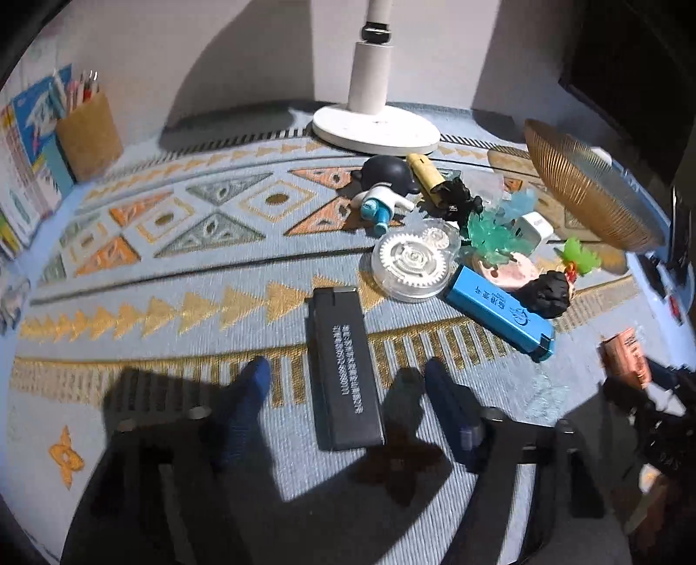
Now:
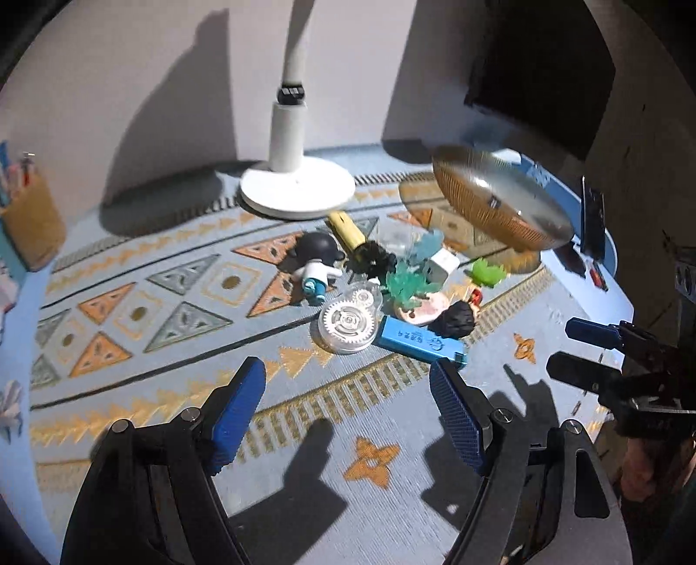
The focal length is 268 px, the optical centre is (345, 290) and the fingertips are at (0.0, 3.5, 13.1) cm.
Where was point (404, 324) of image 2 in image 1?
[484, 281]
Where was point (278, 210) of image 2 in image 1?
[349, 140]
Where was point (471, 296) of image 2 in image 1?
[565, 269]
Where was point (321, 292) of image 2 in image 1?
[384, 220]
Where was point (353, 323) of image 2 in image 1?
[419, 262]
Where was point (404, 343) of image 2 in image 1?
[481, 304]
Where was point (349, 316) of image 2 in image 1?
[414, 252]
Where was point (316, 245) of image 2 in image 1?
[387, 169]
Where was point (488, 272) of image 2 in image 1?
[581, 255]
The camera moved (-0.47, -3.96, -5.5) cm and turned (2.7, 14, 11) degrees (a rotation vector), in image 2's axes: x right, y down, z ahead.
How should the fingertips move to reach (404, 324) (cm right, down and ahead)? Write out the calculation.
In image 1: (484, 281)
Lens distortion: too large to triangulate
Depth by eye: about 21.9 cm
Right of the camera = (x - centre x) * depth / focal length = (404 - 345) * 21.9 / 268 = 4.8 cm
Down from the camera = (y - centre y) * depth / focal length = (324 - 290) * 21.9 / 268 = 2.8 cm
Offset = (right, down, depth) - fingertips = (4.8, 2.8, 21.9) - (0.0, 3.5, 13.1) = (4.8, -0.7, 8.8) cm
Would closing now pinch that exact spot? no
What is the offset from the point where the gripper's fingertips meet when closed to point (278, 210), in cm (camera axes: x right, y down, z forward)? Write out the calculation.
In image 1: (349, 140)
Lens distortion: too large to triangulate
Depth by eye: about 29.1 cm
Right of the camera: about -7.7 cm
Down from the camera: about -9.1 cm
Offset = (right, down, depth) - fingertips = (-7.7, -9.1, 29.1) - (0.0, 3.5, 13.1) = (-7.7, -12.6, 16.0) cm
Would closing now pinch that exact spot? no
